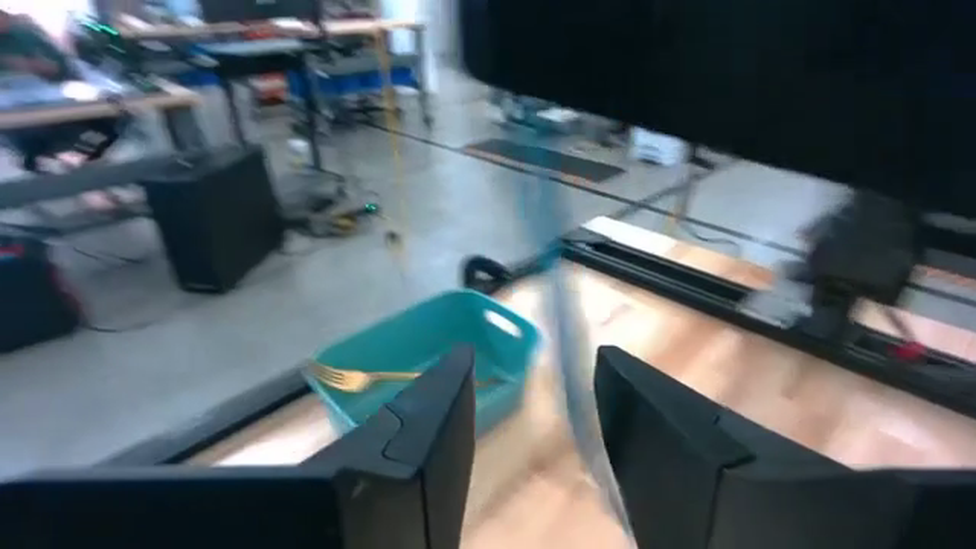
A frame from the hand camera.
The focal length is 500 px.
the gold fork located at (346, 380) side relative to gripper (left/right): Left.
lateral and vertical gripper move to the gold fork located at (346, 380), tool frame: Left 14.9 centimetres / down 19.4 centimetres.
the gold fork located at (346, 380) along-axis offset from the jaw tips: 31.0 centimetres.
